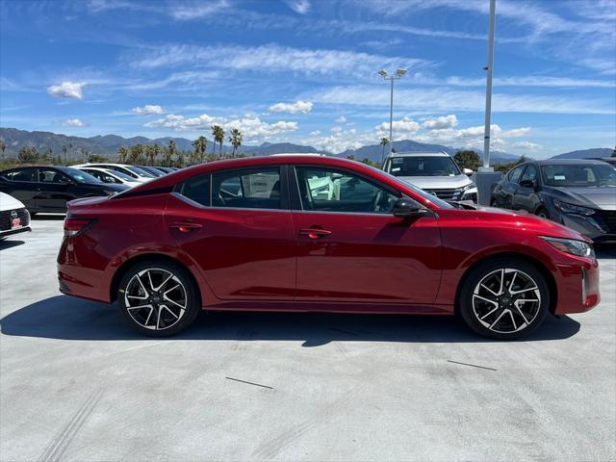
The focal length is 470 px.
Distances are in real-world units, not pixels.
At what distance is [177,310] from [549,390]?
291 centimetres

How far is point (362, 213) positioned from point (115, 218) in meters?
2.12

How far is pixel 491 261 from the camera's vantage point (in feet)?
12.7

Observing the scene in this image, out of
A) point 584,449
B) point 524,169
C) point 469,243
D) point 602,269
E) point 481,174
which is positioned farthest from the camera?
point 481,174

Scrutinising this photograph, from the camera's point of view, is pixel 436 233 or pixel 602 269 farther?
pixel 602 269

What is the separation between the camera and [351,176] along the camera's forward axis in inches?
159

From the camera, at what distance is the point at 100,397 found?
313 centimetres

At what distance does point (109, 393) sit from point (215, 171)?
1.96 metres

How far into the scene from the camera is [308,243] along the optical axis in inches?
153

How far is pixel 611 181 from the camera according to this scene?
8203mm

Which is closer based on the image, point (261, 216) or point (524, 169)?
point (261, 216)

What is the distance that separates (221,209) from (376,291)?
1.48 metres

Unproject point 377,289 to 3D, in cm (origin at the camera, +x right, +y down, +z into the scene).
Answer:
(57, 48, 390)

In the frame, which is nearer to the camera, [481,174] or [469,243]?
[469,243]

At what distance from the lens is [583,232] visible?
7137mm

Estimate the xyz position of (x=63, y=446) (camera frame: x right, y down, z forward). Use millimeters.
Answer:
(-1345, 1181, 2604)

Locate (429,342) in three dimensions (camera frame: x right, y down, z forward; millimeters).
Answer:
(1029, 940, 4008)

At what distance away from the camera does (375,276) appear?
12.7 feet

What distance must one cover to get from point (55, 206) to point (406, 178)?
9395 millimetres

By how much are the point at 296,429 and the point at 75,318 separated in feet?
9.77

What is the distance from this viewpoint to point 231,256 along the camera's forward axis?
396cm

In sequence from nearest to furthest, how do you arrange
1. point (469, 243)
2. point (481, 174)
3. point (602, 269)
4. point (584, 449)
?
1. point (584, 449)
2. point (469, 243)
3. point (602, 269)
4. point (481, 174)

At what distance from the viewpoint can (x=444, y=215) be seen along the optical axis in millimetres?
3922
